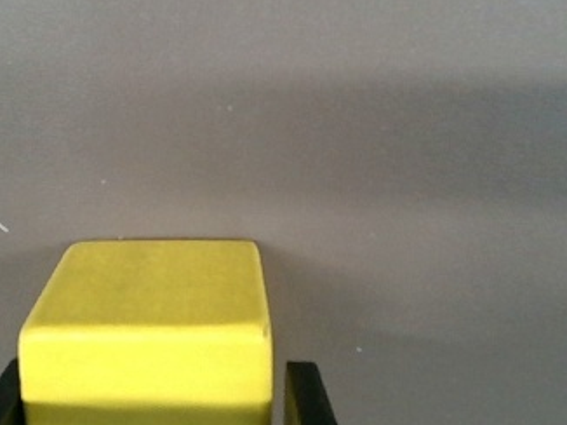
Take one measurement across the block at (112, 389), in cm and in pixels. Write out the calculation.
Physical size ≈ 4.9 cm
Edges: (21, 389), (272, 389)
Size in pixels = 272 - 21 = 251 px
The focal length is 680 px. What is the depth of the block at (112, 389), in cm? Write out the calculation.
Distance = focal length · physical size / size in pixels = 680 · 4.9 / 251 = 13.3 cm
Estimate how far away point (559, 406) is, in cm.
18.6
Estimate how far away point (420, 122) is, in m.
0.168
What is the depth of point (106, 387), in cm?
13.2
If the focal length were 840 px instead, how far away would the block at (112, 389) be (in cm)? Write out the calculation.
Distance = focal length · physical size / size in pixels = 840 · 4.9 / 251 = 16.4 cm
